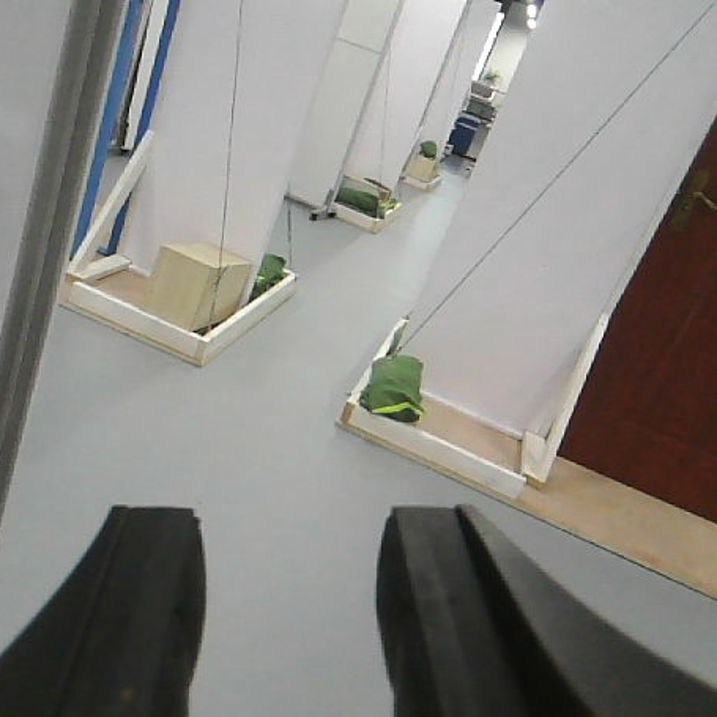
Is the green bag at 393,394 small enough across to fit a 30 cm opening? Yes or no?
yes
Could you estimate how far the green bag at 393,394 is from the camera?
approximately 2470 mm
